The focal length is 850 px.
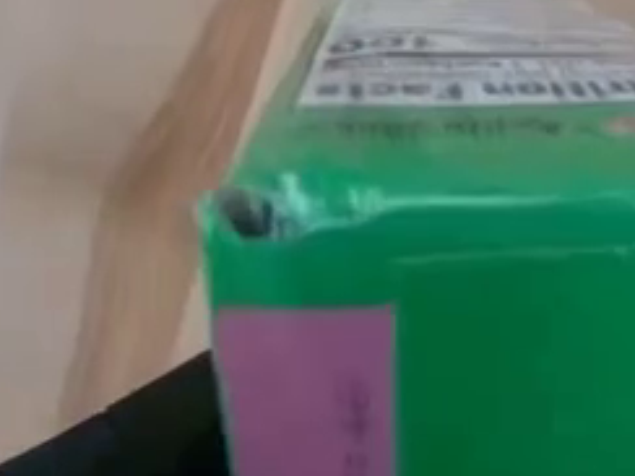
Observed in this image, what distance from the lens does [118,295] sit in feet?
0.624

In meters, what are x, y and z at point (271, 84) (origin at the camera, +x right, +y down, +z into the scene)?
(-0.008, -0.030, 0.169)

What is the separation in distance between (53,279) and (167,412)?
0.121 m

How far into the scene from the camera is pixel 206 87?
17.0 cm

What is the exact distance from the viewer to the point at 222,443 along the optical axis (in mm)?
78

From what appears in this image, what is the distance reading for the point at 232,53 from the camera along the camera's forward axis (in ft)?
0.549

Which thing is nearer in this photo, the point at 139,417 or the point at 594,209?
the point at 594,209

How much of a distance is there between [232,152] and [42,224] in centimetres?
4.2

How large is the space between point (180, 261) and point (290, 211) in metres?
0.135

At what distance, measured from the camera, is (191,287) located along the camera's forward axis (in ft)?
0.618

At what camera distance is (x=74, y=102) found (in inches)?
6.85

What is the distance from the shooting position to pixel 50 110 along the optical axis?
175mm

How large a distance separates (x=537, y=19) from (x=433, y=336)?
0.220 feet

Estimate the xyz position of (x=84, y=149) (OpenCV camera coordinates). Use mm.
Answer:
(-45, -18, 178)

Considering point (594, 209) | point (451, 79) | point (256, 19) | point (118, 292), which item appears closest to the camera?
point (594, 209)

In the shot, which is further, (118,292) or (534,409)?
(118,292)

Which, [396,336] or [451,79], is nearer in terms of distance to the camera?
[396,336]

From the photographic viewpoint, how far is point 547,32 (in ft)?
0.324

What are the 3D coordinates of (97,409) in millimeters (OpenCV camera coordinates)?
(-48, 38, 202)

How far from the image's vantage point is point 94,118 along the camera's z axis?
175 millimetres

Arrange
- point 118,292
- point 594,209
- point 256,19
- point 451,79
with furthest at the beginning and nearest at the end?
point 118,292
point 256,19
point 451,79
point 594,209
